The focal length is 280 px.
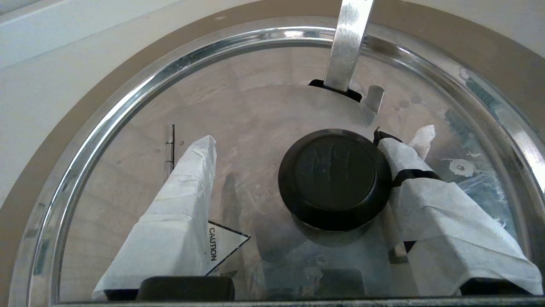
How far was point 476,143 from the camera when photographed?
12.9 centimetres

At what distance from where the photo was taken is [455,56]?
155 millimetres

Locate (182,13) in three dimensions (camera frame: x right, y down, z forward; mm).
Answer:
(-74, -113, 221)

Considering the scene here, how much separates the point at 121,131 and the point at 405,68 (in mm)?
173

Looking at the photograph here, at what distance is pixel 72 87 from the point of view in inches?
7.90

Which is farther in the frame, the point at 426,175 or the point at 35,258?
the point at 35,258

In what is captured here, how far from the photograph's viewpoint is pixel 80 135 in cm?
16.2

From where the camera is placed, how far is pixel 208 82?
0.577 ft

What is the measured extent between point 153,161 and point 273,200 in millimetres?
76

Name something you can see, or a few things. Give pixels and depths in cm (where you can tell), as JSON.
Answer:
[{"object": "caution triangle", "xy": [225, 244], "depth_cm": 12.3}, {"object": "flat steel handle", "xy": [347, 47], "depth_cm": 14.0}, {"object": "stainless lid", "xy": [264, 127], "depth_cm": 14.5}, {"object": "black knob", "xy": [335, 177]}]

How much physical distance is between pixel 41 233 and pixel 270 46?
16.7 centimetres

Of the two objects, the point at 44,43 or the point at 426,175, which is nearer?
the point at 426,175

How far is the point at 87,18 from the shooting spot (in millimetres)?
218

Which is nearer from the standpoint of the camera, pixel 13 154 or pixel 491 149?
pixel 491 149

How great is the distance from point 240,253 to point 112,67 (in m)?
0.174

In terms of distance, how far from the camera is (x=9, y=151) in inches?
7.11

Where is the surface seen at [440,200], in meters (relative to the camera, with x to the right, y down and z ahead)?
(0.051, 0.014, 0.083)

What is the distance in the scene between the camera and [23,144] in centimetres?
18.1
